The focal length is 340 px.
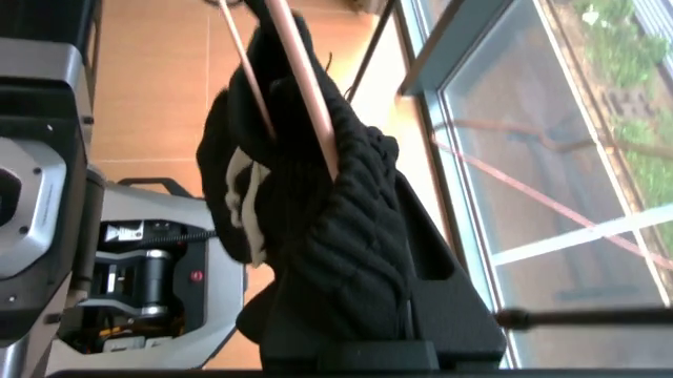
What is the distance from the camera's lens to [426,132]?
1.472 meters

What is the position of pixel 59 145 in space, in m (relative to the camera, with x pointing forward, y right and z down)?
(0.354, -0.283, -0.045)

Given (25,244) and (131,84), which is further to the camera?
(131,84)

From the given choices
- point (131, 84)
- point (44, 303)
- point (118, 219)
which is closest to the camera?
point (44, 303)

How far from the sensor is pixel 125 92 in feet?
4.081

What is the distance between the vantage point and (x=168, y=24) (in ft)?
4.537

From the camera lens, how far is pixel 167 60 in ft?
4.340

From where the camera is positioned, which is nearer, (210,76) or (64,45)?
(64,45)

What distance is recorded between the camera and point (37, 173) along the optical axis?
1.098 ft

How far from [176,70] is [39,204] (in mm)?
1135

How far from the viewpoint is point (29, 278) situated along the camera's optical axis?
1.040 ft

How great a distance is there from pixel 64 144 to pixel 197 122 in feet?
3.093

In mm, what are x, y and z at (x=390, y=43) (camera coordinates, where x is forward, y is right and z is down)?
(1642, 290, -704)

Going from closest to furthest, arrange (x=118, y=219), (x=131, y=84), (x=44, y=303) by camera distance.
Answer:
1. (x=44, y=303)
2. (x=118, y=219)
3. (x=131, y=84)

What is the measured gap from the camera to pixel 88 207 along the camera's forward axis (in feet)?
1.415

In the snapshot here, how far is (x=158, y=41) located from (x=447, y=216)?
1339 millimetres

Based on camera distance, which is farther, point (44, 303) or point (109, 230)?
point (109, 230)

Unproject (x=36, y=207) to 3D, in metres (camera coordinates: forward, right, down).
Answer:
(0.326, -0.283, 0.018)

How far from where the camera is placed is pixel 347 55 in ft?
5.129

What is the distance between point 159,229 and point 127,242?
0.095 metres

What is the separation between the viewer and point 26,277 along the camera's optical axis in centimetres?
31.6

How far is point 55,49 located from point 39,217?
0.172 metres

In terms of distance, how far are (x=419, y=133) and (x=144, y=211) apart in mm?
1089
